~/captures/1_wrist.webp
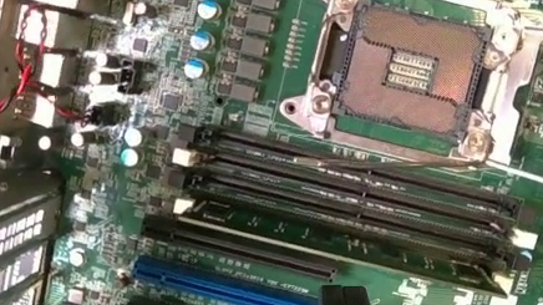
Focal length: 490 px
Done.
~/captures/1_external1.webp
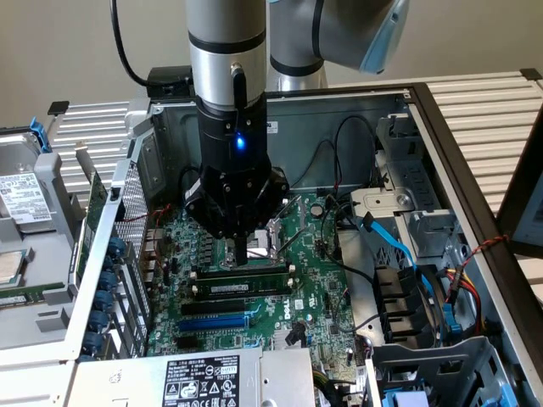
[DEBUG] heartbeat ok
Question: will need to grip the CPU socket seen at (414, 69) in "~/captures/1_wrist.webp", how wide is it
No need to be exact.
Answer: Approximately 6 centimetres

